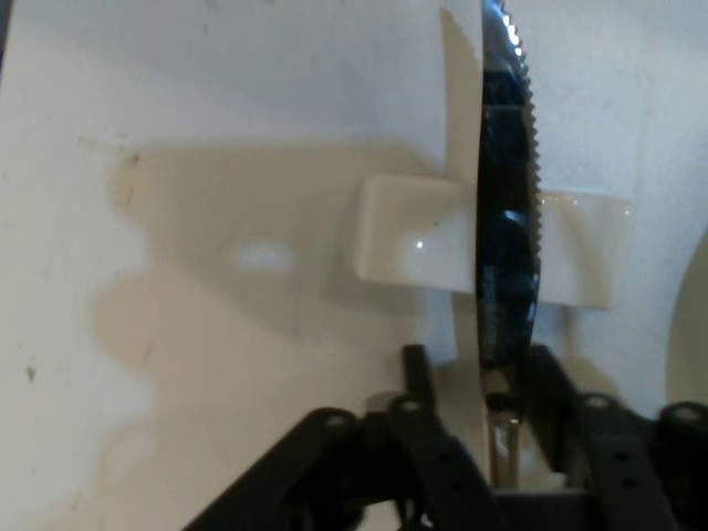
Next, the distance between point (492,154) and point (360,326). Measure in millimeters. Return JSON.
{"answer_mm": 67}
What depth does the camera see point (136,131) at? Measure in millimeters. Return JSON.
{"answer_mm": 206}
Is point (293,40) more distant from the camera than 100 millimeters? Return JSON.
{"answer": true}
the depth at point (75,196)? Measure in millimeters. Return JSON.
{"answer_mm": 210}
